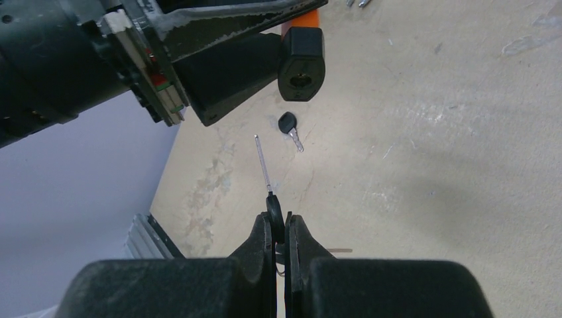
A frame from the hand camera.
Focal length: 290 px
From the spot at pixel (326, 199) to the spare key located at (289, 126) it is 4.5 in.
In the depth comparison of the spare key located at (289, 126) and the spot at pixel (167, 133), the closer one is the spare key located at (289, 126).
The distance between the camera and the spot at pixel (510, 156) comes out to 8.4 in.
